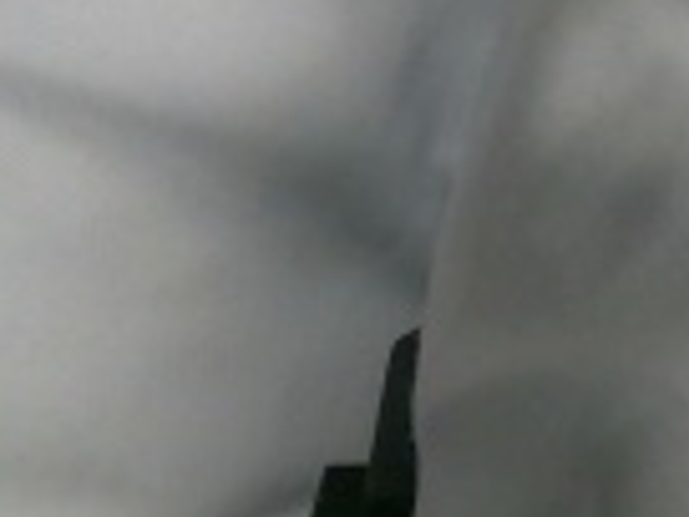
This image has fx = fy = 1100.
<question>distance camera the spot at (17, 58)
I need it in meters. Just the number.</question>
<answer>0.13</answer>
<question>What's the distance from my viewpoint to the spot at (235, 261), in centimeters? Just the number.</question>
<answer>13</answer>
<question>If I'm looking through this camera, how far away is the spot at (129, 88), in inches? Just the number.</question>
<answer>5</answer>
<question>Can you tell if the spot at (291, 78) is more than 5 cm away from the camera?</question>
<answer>yes</answer>
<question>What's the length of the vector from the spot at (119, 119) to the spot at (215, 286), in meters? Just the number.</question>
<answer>0.02</answer>
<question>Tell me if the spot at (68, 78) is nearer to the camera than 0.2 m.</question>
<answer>yes</answer>
